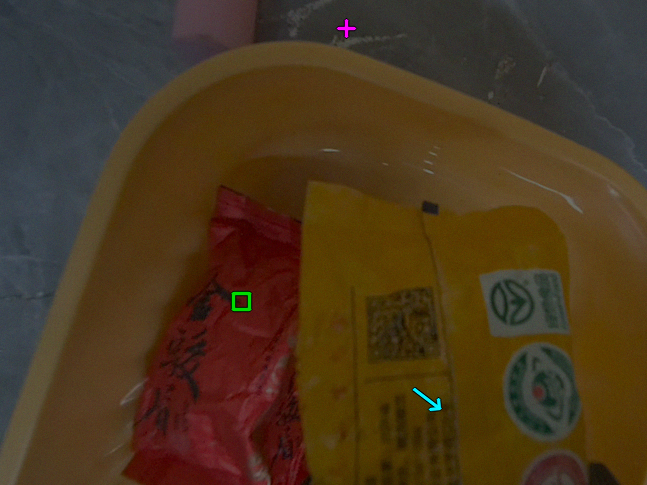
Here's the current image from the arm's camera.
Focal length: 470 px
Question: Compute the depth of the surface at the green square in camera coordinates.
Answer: Around 6.3 inches.

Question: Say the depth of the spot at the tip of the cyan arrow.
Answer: Around 2.9 inches.

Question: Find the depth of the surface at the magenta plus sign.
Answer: Around 7.4 inches.

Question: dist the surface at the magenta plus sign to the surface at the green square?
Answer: Around 4.1 inches.

